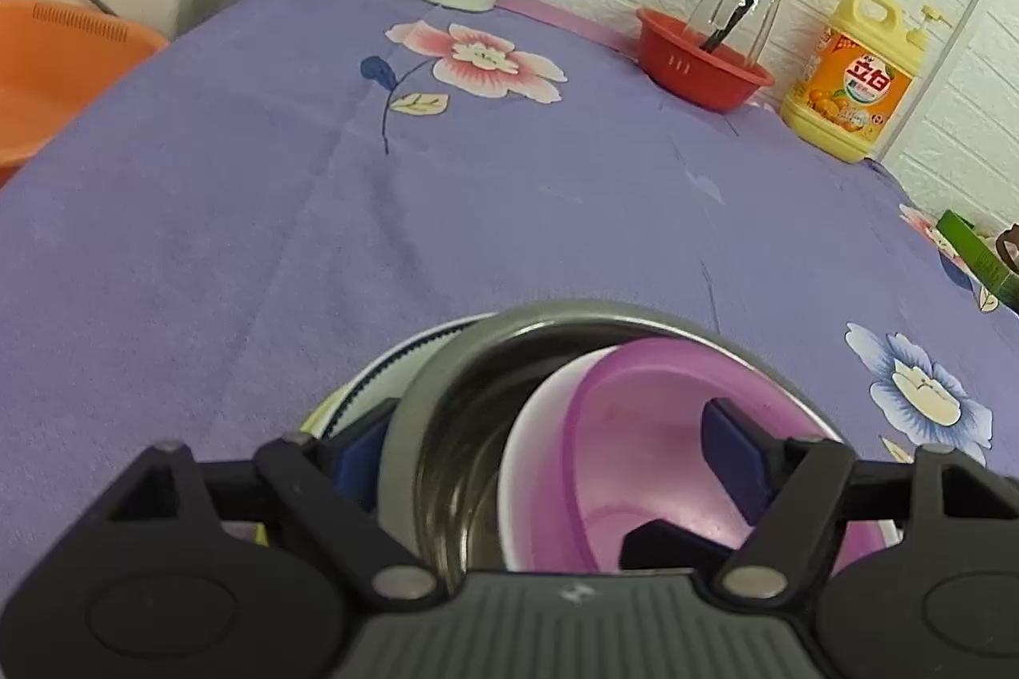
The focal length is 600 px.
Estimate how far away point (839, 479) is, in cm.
8.5
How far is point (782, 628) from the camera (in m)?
0.051
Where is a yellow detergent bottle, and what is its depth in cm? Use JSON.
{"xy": [865, 64], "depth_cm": 70.7}
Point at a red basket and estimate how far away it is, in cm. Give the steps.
Position in the image: (717, 83)
Edges: (640, 36), (748, 96)
Size in pixels = sqrt((748 - 640)^2 + (96 - 36)^2) = 124 px
Actual size ≈ 14.2 cm
Depth = focal length * actual size / size in pixels = 600 * 14.2 / 124 = 68.7 cm
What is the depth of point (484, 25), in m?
0.581
